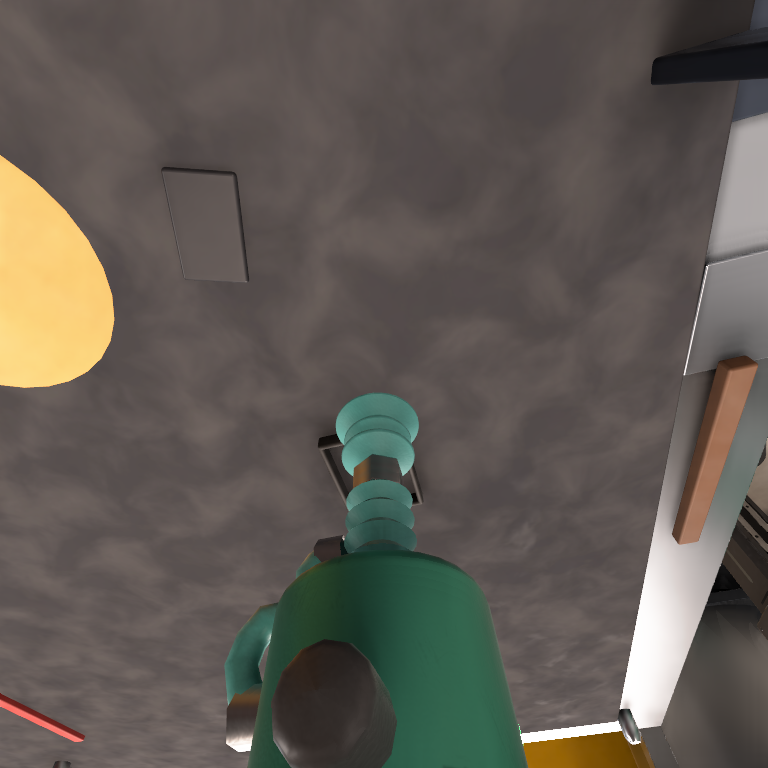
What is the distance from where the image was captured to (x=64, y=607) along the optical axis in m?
0.404

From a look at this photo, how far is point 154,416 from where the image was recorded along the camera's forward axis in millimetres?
277

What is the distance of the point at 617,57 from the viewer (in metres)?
0.177

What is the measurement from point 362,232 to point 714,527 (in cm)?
41.6

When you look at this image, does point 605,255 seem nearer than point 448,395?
Yes

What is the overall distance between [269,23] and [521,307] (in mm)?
178

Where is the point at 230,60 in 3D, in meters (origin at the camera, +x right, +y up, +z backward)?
(-0.064, 0.136, -0.173)

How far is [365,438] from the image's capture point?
0.108 metres

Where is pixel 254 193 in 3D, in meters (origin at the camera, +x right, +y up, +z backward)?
(-0.063, 0.093, -0.202)

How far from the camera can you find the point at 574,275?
23.1 centimetres

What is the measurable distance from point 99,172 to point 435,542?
0.346 meters

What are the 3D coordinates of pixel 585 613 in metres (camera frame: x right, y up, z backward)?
(0.218, -0.249, -0.447)

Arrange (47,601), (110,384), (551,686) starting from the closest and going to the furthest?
(110,384)
(47,601)
(551,686)

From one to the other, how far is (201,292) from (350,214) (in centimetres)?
9.4

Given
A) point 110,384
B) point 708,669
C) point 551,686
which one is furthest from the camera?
point 708,669

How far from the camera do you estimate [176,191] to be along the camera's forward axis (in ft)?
0.651

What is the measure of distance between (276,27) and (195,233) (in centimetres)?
9.6

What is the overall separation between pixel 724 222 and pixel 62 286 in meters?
0.362

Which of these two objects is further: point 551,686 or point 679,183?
point 551,686

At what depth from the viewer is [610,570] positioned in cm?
40.1

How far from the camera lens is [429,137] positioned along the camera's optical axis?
191 millimetres

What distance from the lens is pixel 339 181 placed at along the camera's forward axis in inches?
7.88

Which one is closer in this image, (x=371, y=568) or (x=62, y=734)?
(x=371, y=568)
